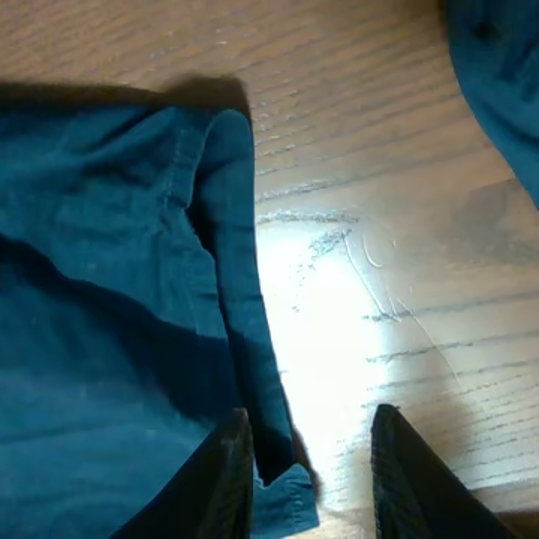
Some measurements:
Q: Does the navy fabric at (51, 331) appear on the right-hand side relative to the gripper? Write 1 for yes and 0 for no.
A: 0
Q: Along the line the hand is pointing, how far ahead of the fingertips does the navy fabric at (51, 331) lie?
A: 5.4 inches
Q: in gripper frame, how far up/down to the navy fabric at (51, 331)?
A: 2.4 inches down
